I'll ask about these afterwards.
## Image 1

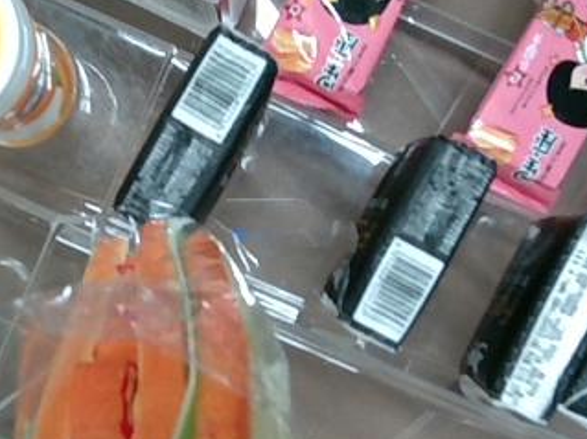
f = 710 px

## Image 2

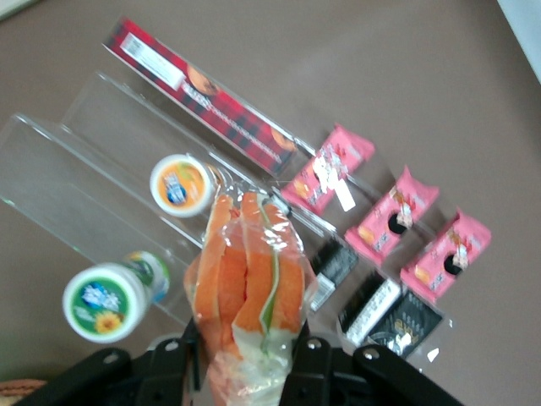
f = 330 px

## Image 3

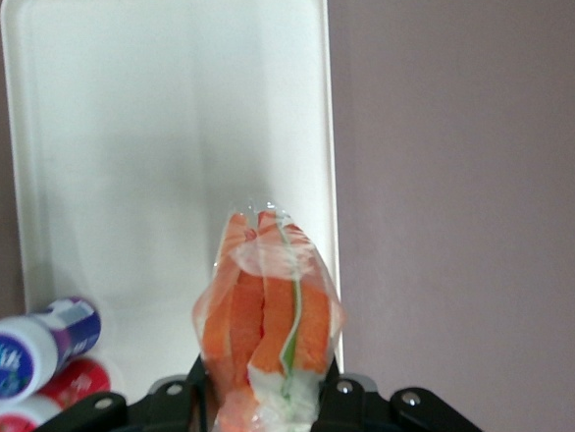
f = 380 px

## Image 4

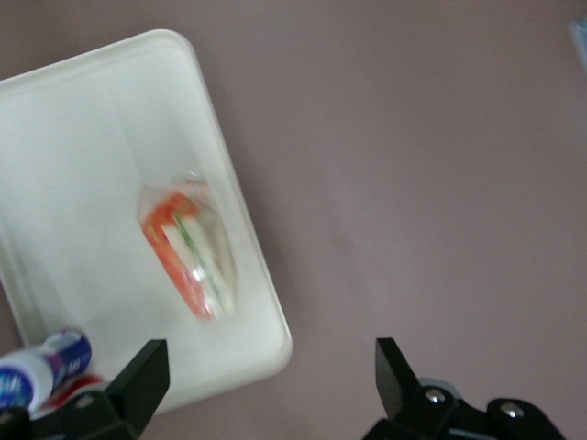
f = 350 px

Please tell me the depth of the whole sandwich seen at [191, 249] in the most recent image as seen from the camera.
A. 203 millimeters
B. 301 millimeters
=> B
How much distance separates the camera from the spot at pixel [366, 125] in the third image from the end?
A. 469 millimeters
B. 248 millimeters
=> A
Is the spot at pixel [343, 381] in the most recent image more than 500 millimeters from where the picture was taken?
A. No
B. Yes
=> A
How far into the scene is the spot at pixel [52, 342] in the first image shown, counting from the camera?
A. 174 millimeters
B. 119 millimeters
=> A
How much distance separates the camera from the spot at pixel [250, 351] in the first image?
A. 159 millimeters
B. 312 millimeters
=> A
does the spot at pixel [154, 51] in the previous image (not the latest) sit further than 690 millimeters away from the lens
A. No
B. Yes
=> A
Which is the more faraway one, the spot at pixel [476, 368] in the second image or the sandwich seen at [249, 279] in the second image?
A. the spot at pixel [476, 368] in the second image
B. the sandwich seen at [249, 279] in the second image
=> A
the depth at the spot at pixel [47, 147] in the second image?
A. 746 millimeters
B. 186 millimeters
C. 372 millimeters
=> C
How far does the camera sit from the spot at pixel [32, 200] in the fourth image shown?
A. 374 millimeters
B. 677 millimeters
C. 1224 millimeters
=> A
